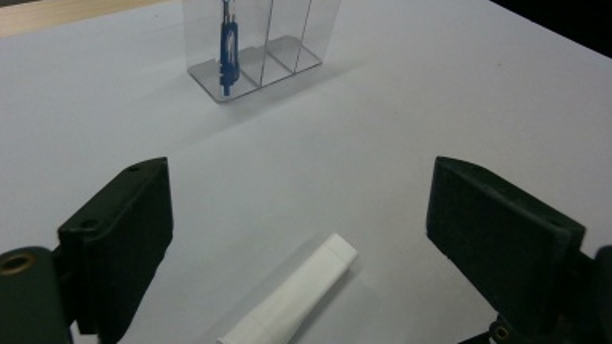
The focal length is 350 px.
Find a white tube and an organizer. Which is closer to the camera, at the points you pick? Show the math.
White tube: pixel (291, 300), depth ≈ 17.7 cm
Organizer: pixel (270, 28), depth ≈ 26.7 cm
Comparison: 17.7 < 26.7
Closer: white tube
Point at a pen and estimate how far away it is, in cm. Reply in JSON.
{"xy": [227, 36], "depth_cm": 24.8}
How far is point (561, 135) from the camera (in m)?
0.33
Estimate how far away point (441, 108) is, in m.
0.33
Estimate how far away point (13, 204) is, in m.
0.21
